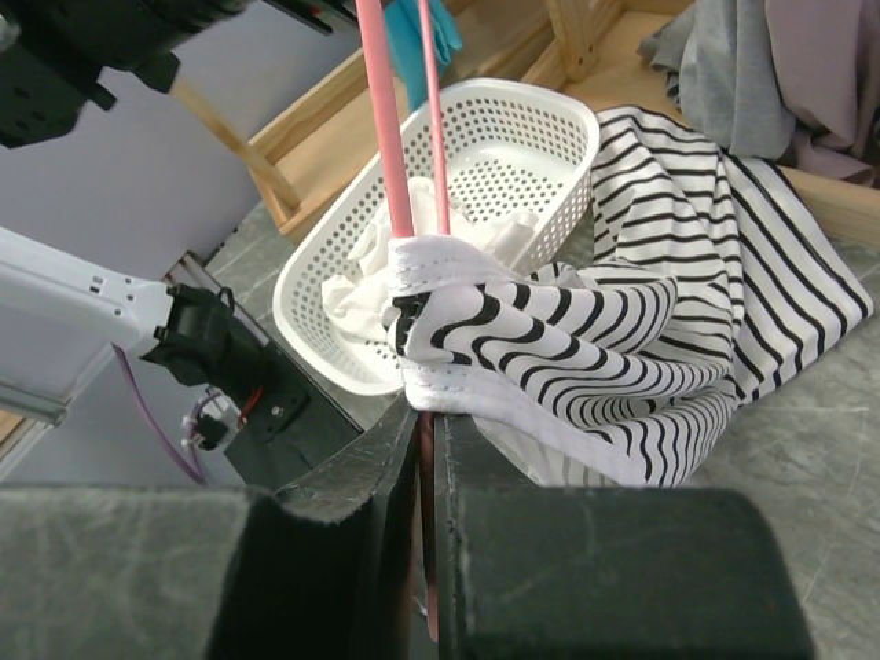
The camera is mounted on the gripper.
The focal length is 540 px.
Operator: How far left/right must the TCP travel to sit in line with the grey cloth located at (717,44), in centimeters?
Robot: right: 20
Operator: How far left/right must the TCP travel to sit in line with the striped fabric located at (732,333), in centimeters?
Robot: right: 22
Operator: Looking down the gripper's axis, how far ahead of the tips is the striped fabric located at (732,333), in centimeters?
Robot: 18
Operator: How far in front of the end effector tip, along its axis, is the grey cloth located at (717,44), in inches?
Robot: 13
